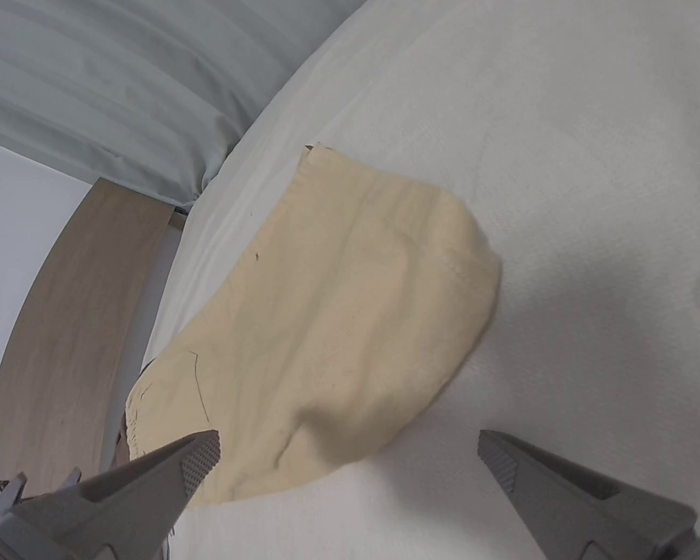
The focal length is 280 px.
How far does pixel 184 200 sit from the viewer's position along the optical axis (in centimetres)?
116.0

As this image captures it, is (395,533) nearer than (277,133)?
Yes

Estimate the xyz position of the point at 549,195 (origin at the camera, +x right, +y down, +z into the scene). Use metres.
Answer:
(0.082, -0.036, 0.098)

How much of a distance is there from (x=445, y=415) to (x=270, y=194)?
0.343 m

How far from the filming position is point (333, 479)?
4.94 inches

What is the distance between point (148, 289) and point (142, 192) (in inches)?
18.23

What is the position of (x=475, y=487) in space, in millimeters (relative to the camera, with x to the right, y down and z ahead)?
(45, 73, 79)

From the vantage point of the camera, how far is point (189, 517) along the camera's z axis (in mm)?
239

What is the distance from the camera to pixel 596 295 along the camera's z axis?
2.93 inches

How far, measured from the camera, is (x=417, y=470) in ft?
0.320

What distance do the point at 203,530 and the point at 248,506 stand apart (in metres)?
0.123

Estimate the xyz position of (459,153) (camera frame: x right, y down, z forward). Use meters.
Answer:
(0.062, -0.071, 0.145)

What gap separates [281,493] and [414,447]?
0.107 metres

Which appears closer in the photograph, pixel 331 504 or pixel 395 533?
pixel 395 533

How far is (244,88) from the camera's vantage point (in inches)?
33.17

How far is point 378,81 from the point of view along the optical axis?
0.265 meters

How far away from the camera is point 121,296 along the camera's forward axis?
84.9cm

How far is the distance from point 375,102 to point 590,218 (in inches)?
9.13

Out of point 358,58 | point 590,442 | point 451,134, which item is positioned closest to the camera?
point 590,442

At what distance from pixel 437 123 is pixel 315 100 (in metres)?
0.331

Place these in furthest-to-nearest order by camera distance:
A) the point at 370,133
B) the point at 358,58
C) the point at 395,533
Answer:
the point at 358,58
the point at 370,133
the point at 395,533

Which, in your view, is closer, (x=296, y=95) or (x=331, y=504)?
(x=331, y=504)

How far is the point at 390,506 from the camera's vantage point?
9.8 centimetres
